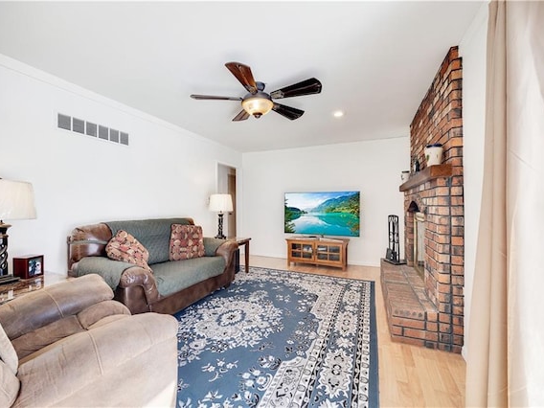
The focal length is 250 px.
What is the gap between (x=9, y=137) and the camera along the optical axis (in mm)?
1975

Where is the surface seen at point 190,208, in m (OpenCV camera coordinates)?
(-1.33, 0.07, 3.97)

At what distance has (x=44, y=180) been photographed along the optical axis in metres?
2.20

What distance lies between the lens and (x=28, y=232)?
2.08 meters

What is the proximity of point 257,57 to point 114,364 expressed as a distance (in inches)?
83.3

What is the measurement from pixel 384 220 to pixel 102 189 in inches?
170

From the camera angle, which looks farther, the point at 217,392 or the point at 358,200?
the point at 358,200

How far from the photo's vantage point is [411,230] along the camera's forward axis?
138 inches

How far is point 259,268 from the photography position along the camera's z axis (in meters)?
4.32

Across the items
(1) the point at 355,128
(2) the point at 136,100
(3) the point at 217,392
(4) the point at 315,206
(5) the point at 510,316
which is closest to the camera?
(5) the point at 510,316

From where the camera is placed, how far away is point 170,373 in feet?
3.79

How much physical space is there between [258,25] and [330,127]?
2404 mm

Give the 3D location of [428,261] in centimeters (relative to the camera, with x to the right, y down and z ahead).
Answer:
(146, 54, 235)

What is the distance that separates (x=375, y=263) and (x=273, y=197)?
2353 mm

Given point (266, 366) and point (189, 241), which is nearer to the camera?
point (266, 366)

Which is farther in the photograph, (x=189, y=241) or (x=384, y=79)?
(x=189, y=241)

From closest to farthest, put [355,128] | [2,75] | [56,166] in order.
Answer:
1. [2,75]
2. [56,166]
3. [355,128]

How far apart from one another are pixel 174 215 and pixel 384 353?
3089mm

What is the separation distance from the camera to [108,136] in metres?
2.77

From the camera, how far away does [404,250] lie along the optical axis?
13.1ft

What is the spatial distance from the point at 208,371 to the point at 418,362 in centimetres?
149

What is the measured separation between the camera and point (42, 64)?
2038mm

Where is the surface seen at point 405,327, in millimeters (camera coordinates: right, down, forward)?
(1097, 1015, 2072)
